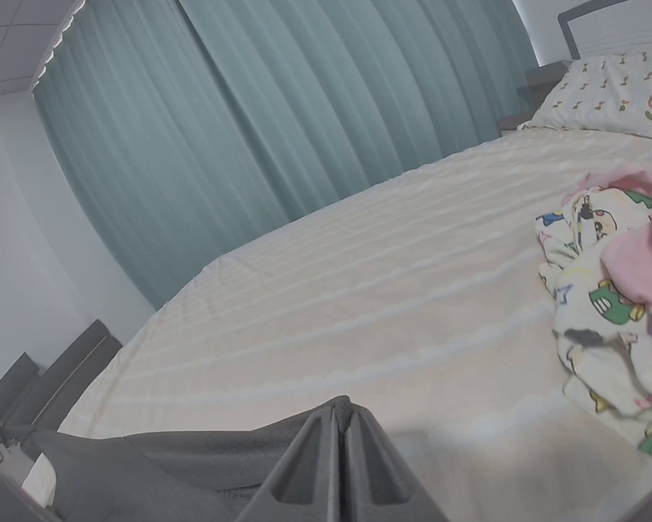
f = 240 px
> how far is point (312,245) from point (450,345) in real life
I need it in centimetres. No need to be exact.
In the real scene, point (450,345) and point (312,245) are separated by 48cm, point to point.
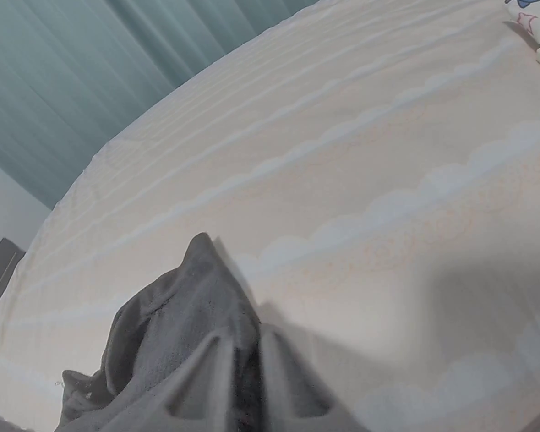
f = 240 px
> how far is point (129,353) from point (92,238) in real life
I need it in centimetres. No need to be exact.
In the real scene, point (92,238) and point (129,353) are separated by 23cm, point to point.
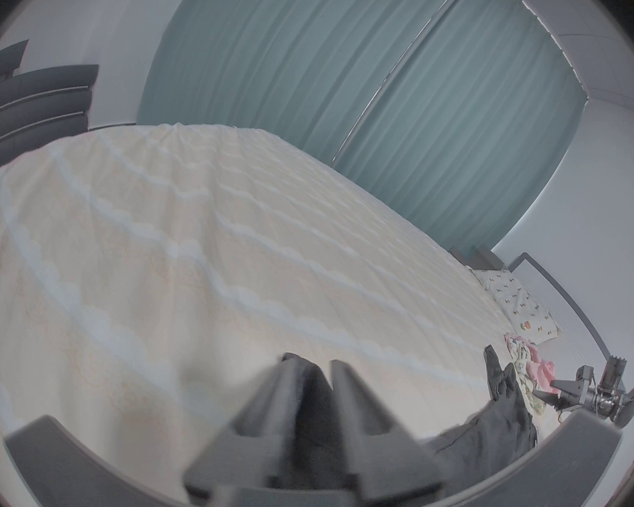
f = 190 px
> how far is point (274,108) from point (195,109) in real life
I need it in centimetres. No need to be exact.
In the real scene, point (195,109) and point (274,108) are separated by 63cm, point to point.
